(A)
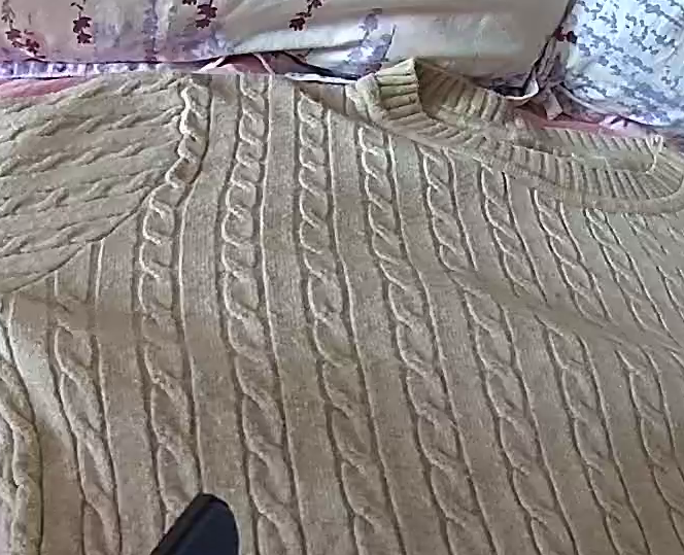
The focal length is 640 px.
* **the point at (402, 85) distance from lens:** 12.9 inches.
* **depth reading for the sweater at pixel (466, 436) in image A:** 7.5 inches.
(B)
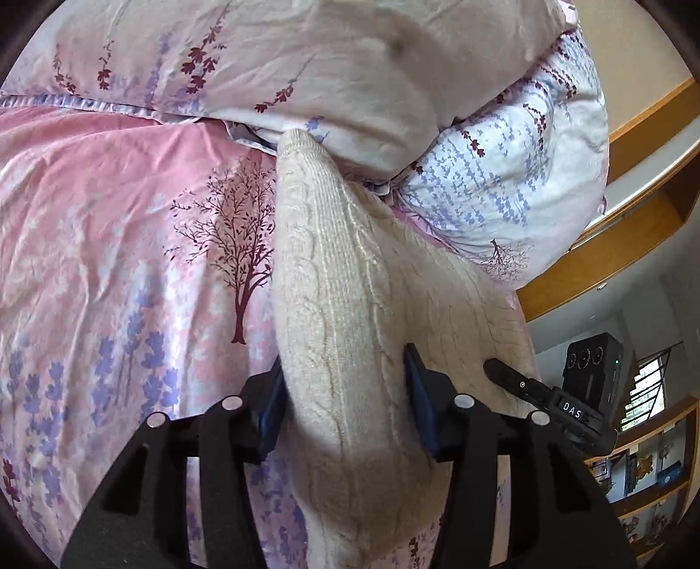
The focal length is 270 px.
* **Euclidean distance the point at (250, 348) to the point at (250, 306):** 0.8 inches.
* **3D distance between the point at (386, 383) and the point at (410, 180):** 8.6 inches.
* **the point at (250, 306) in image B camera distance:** 5.0 inches.
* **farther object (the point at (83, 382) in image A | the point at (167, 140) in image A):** The point at (167, 140) in image A.
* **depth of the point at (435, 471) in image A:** 7.1 inches.
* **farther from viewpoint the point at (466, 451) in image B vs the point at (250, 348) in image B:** The point at (250, 348) in image B.
